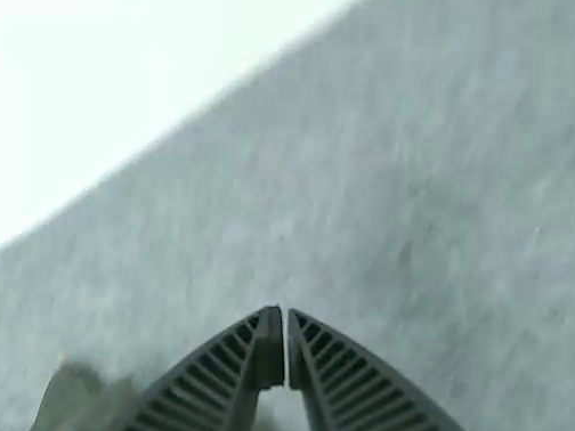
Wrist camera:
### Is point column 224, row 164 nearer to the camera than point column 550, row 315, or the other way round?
point column 550, row 315

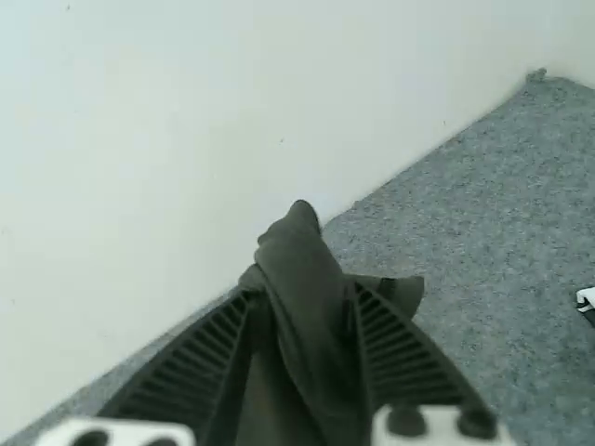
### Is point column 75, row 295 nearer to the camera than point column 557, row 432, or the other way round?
point column 557, row 432

